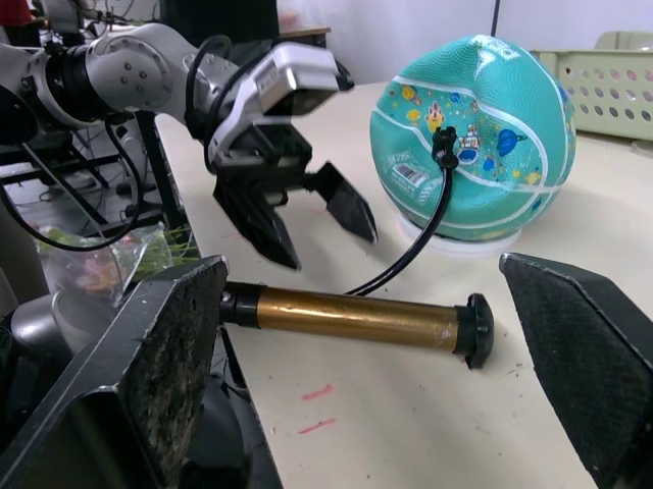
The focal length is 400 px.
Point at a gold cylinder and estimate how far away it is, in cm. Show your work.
Position in the image: (378, 320)
Opposite edges: (258, 306), (458, 330)
Size in the image = √((458 − 258)² + (330 − 306)²) = 201 px
Real size ≈ 12.8 cm
Depth = focal length × real size / size in the image = 400 × 12.8 / 201 = 25.5 cm
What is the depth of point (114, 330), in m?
0.063
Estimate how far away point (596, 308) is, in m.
0.068
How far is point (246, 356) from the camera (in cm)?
27.1
